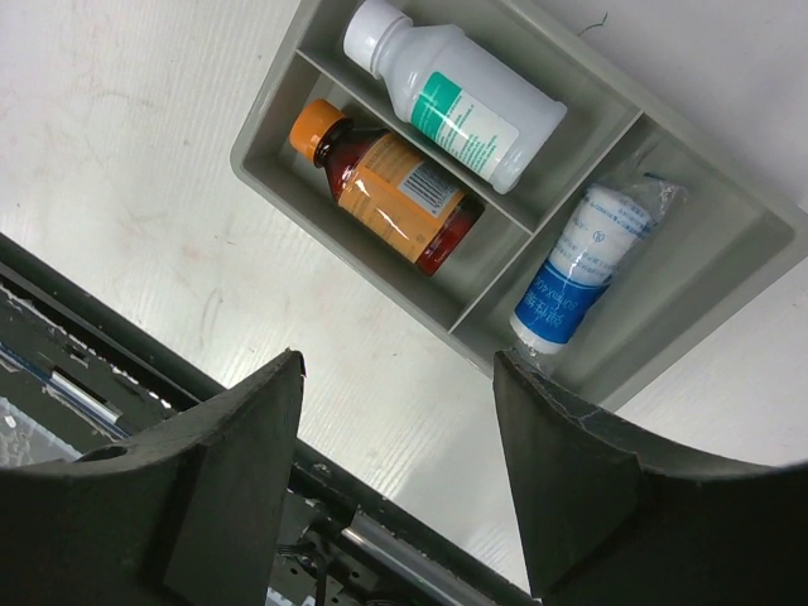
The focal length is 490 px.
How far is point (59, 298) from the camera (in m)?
0.392
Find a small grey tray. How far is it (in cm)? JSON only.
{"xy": [727, 243], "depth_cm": 23.1}
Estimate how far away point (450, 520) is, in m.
0.343
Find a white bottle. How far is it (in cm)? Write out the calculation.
Position in the image: (458, 95)
Endpoints: (415, 125), (474, 45)
Size in the image = sqrt((474 - 415)^2 + (125 - 45)^2) = 99 px
True size: about 4.0 cm
Depth = focal length * true size / size in the image = 490 * 4.0 / 99 = 19.8 cm
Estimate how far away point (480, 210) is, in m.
0.235
